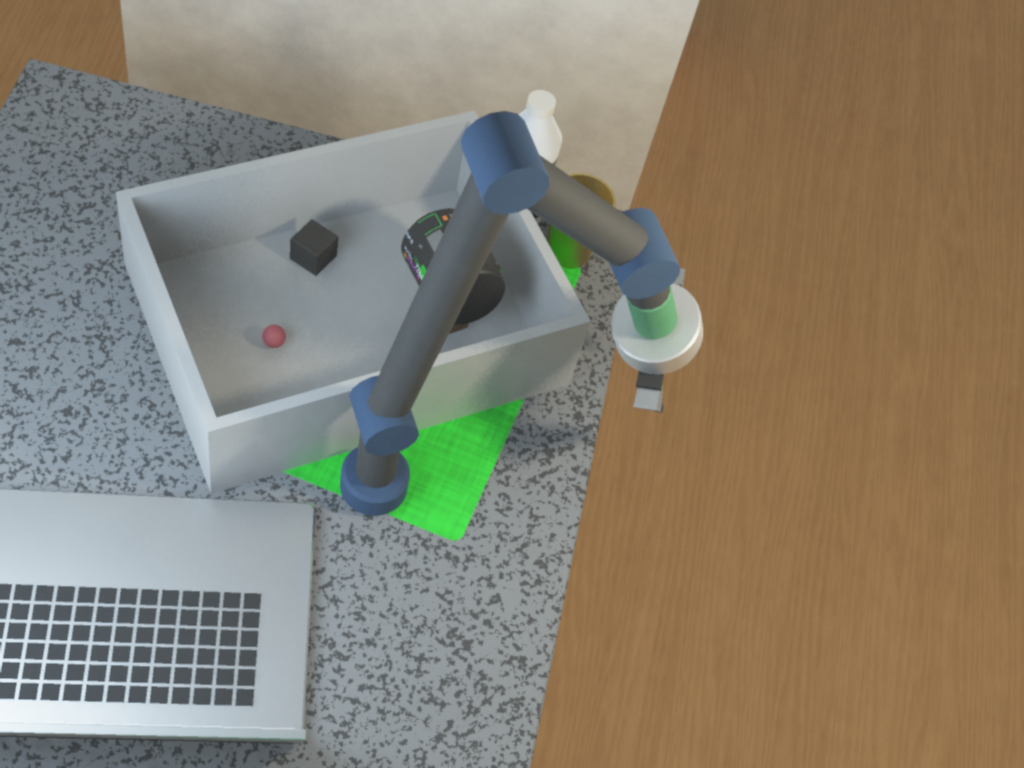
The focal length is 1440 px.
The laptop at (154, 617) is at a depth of 1.34m.
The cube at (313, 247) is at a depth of 1.57m.
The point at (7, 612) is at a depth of 1.32m.
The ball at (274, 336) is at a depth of 1.51m.
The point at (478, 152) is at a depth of 1.07m.
